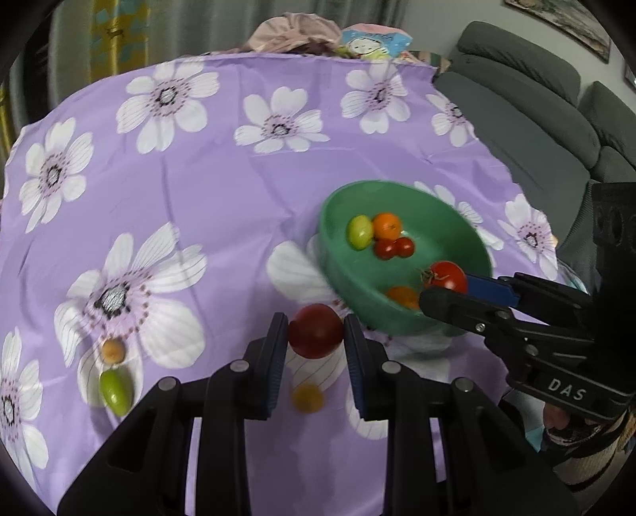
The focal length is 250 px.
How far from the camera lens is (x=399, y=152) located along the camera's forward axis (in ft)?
1.99

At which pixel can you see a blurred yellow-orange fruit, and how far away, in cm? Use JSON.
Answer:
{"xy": [307, 398], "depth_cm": 18.0}

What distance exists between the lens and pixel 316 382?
20.4 cm

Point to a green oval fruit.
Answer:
(115, 391)

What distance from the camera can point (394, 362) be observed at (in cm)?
7.9

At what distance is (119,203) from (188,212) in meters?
0.16

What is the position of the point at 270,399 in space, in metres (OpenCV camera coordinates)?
(-0.016, 0.046, 0.070)

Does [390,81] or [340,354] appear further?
[390,81]

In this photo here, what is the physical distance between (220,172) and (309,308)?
1.216 feet

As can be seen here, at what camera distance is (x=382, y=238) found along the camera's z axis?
31.8cm

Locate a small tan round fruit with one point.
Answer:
(113, 351)

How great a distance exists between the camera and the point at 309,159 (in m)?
0.46

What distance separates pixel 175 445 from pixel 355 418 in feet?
0.59

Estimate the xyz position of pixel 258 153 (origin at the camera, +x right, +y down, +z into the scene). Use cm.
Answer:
(-12.2, -21.4, 45.0)

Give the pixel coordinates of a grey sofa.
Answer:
(557,119)

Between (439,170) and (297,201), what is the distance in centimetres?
47.8

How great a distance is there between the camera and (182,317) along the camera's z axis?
8.85 inches

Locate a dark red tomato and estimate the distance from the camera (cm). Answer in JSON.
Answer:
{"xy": [316, 332], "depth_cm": 11.1}

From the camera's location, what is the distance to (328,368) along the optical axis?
211 mm

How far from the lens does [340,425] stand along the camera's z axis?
177mm

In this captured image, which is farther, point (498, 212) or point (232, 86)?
point (498, 212)

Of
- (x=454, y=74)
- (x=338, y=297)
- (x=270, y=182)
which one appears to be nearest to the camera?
(x=338, y=297)
